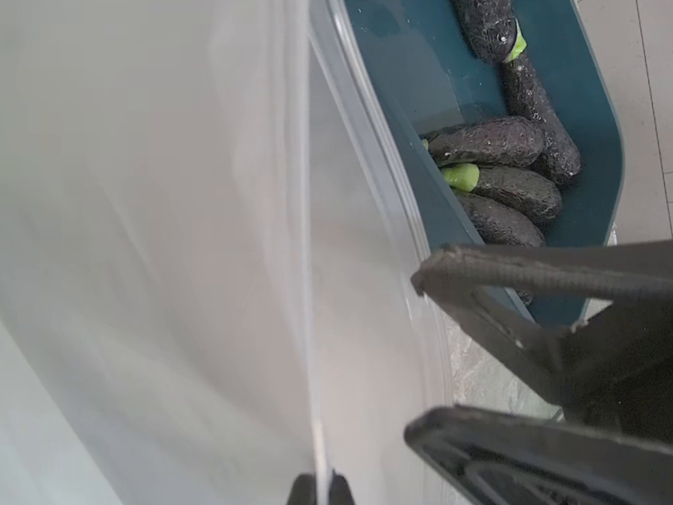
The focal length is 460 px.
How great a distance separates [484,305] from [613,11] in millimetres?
624

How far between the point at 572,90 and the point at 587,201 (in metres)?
0.100

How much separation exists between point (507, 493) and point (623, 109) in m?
0.650

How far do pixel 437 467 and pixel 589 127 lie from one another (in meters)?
0.424

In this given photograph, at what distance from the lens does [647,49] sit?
57.3 centimetres

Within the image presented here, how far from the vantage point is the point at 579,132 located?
1.463 feet

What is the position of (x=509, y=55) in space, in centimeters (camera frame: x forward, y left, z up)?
(39.5, -15.0, 16.1)

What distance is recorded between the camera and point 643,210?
0.637 m

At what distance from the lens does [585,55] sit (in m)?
0.408

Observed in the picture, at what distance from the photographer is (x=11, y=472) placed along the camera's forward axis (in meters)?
0.178

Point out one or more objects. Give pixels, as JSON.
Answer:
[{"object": "zip-top bag", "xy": [45, 229]}]

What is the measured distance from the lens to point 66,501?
18.4 cm

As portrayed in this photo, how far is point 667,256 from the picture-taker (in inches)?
4.82

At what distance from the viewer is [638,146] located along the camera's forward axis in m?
0.614

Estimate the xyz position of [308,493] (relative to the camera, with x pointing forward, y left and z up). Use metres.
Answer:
(0.087, 0.006, -0.042)
